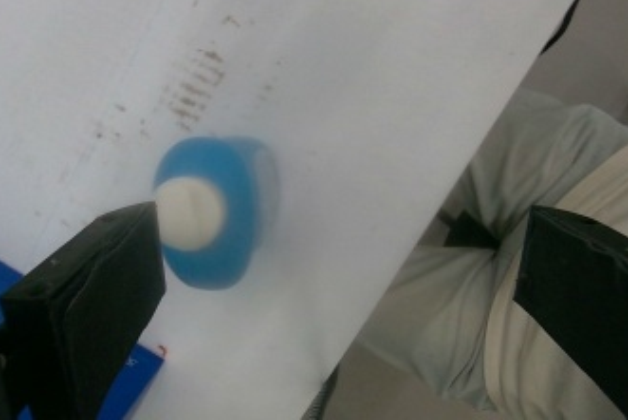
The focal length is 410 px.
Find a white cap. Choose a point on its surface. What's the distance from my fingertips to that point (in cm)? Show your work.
Where the fingertips would meet: pixel (333, 219), depth ≈ 11.4 cm
White cap: pixel (190, 202), depth ≈ 17.2 cm
Forward = object depth − fingertip depth = 17.2 − 11.4 = 5.8 cm
Right of the fingertips ≈ -5.5 cm
Down from the fingertips ≈ -0.3 cm
Distance = √(forward² + right² + down²) = √(5.8² + (-5.5)² + (-0.3)²) = 8.0 cm
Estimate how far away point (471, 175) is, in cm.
51.5
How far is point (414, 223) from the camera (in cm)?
36.7
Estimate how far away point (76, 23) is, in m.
0.358
